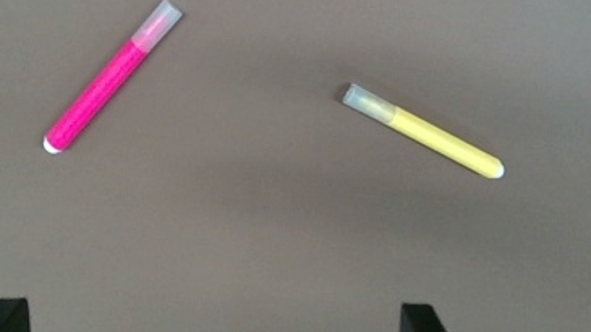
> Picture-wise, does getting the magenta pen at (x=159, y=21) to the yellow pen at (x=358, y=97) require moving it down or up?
down
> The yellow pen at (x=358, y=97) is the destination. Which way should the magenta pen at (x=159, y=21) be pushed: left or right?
right
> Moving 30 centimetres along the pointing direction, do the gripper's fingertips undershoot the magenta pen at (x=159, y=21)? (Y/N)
N
